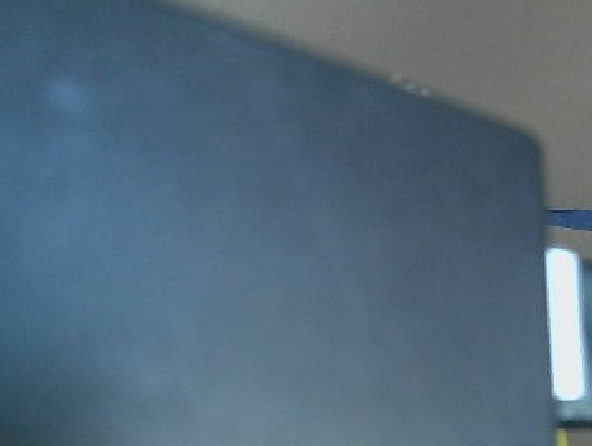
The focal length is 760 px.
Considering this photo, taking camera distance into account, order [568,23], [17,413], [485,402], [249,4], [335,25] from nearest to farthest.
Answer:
1. [17,413]
2. [485,402]
3. [568,23]
4. [335,25]
5. [249,4]

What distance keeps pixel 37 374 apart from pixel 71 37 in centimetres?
2.1

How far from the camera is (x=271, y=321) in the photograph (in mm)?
52

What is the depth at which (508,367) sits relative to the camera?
66 millimetres

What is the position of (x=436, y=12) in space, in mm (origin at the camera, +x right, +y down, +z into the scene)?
(77, -116, 420)

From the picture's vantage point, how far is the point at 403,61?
1.381 feet

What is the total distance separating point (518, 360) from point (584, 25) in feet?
1.152

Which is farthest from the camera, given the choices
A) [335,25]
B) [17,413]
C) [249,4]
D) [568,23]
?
[249,4]

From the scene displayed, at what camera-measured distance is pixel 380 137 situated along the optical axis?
0.208ft

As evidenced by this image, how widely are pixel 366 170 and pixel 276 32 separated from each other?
0.422 metres

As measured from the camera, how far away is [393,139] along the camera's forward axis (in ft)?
0.211

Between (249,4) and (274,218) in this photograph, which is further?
(249,4)

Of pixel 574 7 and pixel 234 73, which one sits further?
pixel 574 7

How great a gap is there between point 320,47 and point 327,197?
405 mm

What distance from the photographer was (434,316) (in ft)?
0.206

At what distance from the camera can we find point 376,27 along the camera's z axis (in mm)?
435

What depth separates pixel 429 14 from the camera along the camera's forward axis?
42.1 centimetres

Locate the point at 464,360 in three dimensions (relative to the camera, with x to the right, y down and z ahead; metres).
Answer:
(0.014, 0.012, 0.064)

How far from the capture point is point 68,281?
0.045m

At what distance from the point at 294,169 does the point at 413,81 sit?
1.215 ft

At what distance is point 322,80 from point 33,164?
0.080 ft

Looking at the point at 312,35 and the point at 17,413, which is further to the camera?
the point at 312,35

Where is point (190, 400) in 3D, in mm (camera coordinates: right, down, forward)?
(-7, 11, 48)
